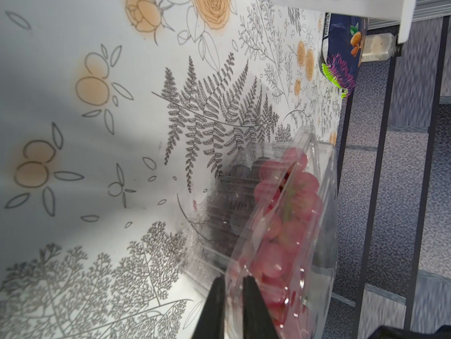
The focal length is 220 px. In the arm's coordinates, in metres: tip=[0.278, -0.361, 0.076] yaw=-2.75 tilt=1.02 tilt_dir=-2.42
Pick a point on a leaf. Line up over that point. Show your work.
Leaf: at (19, 200)
Going straight down, the gripper lands at: (147, 245)
Gap right in the picture ≈ -0.048 m
Gap up in the picture ≈ 0.040 m
Picture right, in the arm's axes = (cos(yaw), sin(yaw)) = (cos(-2.75), sin(-2.75)) = (-0.924, -0.382)
Picture up, in the arm's axes = (-sin(yaw), cos(yaw)) = (0.382, -0.924)
Move = gap right × picture right + gap up × picture up = -0.048 × (-0.924, -0.382) + 0.040 × (0.382, -0.924) = (0.060, -0.019) m
Target = tip + move = (0.278, -0.361) + (0.060, -0.019) = (0.338, -0.380) m
Distance to move = √(0.060² + (-0.019)²) = 0.063 m
Lined up before moving (within 0.02 m)? 0.063 ≥ 0.02, so no
